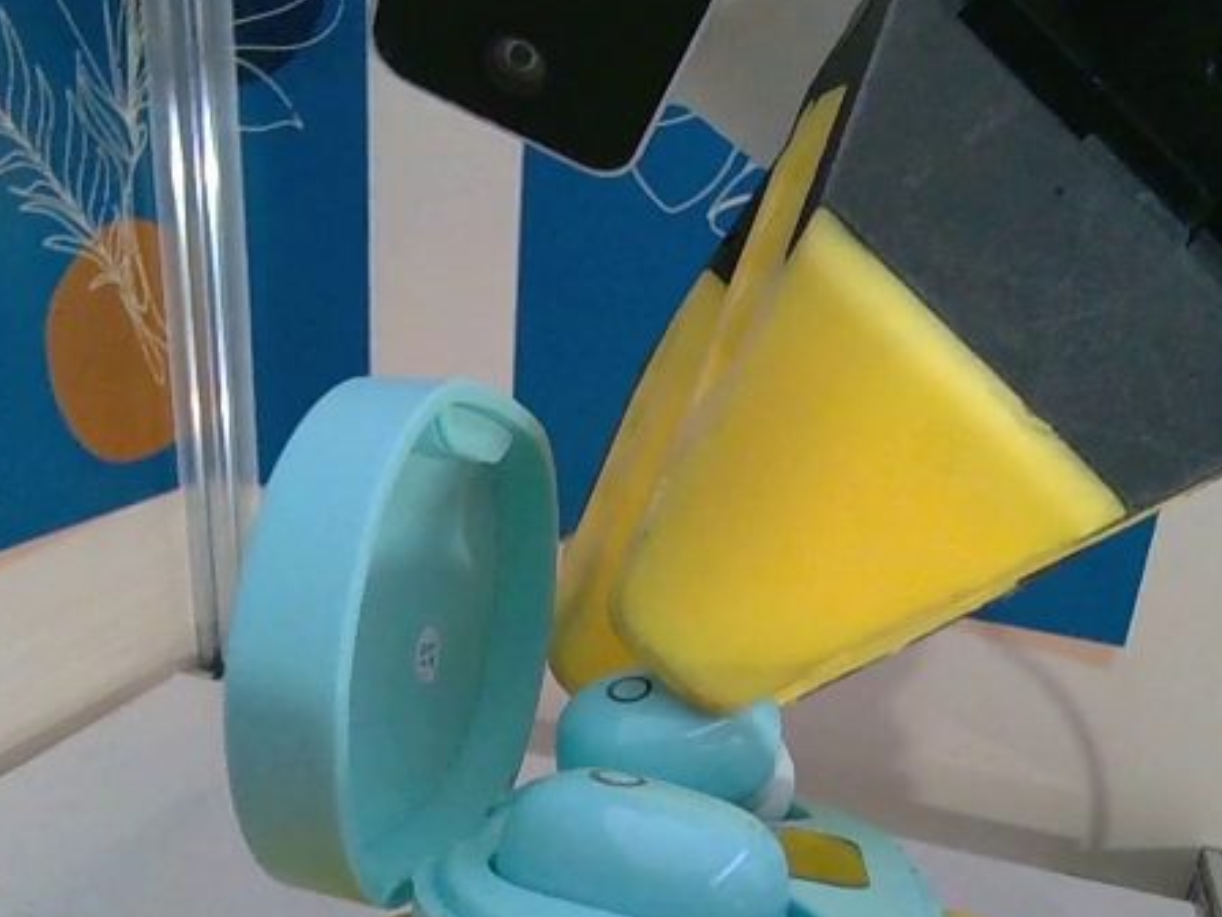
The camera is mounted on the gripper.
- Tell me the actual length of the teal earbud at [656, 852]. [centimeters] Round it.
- ~2 centimetres.
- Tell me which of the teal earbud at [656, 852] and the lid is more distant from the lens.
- The lid.
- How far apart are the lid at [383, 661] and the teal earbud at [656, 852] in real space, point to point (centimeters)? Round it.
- ~4 centimetres.
